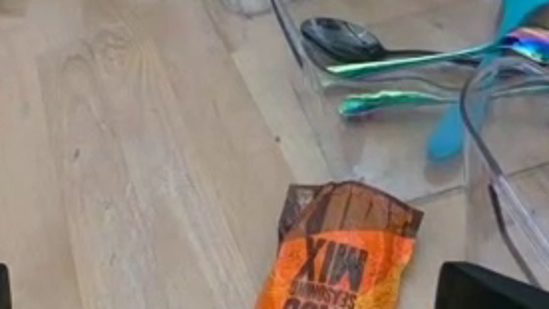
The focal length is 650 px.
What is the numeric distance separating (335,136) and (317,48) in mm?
68

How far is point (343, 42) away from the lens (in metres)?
0.435

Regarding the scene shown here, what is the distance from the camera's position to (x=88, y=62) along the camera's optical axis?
19.12 inches

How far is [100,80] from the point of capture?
1.539 feet

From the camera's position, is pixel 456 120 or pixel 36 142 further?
pixel 36 142

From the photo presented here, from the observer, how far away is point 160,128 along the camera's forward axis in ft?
1.407

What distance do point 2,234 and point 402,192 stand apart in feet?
0.799

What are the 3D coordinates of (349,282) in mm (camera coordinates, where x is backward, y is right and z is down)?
(-317, 34, 61)

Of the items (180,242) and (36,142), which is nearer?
(180,242)

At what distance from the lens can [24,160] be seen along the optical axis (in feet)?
1.396

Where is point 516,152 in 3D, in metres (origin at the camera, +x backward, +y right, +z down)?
(-0.382, 0.130, -0.001)

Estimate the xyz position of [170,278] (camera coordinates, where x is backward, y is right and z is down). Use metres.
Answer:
(-0.353, -0.059, 0.069)

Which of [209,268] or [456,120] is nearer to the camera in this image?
[209,268]

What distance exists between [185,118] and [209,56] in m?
0.061

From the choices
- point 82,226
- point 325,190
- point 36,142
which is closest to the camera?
point 325,190

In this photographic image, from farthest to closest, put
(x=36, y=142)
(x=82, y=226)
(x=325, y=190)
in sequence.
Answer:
1. (x=36, y=142)
2. (x=82, y=226)
3. (x=325, y=190)

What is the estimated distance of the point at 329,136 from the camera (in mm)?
406

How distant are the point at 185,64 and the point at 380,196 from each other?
0.194 metres

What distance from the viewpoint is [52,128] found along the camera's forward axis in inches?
17.42

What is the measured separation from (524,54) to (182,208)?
0.724 feet

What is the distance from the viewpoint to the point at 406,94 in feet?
1.340

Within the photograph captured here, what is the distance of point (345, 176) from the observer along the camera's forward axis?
38.5 cm

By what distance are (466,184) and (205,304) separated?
15.1 cm
